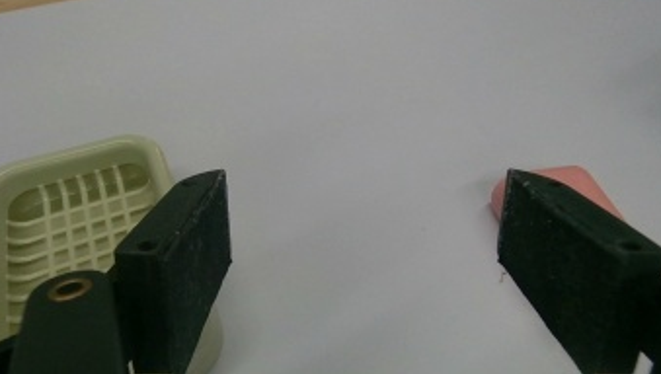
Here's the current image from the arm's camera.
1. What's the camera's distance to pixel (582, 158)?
11.0in
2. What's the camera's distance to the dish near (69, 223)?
7.8in
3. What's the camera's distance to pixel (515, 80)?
12.7in
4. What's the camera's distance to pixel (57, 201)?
8.2in
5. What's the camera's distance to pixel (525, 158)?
10.8in
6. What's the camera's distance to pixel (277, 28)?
13.2in
